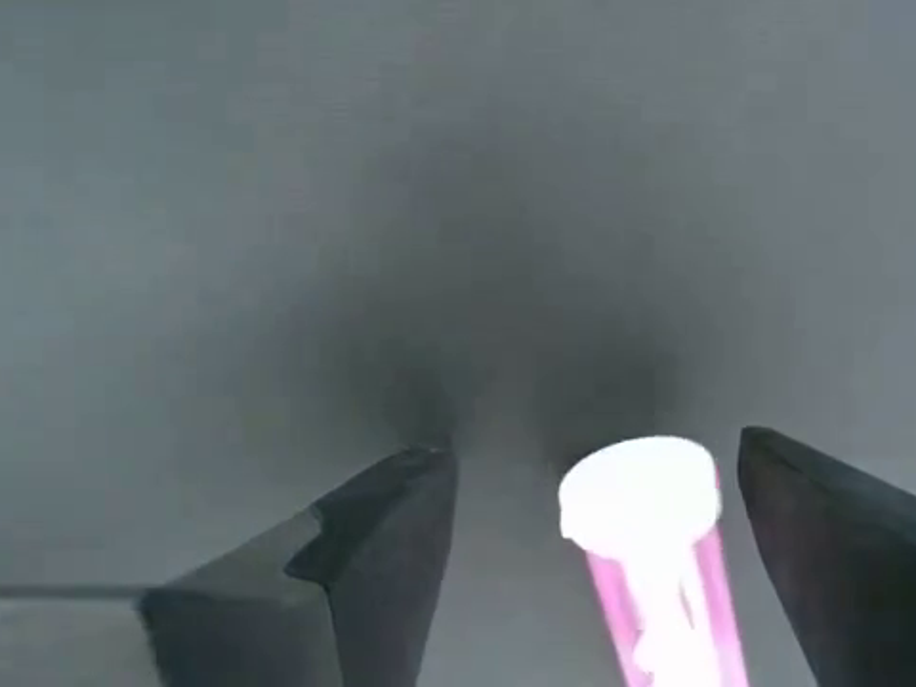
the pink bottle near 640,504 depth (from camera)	10 centimeters
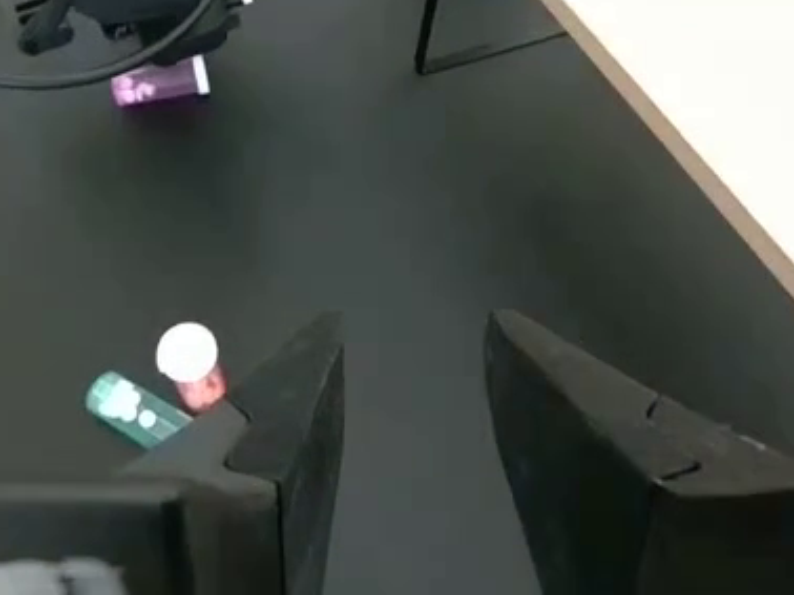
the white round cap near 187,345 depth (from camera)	31 centimeters
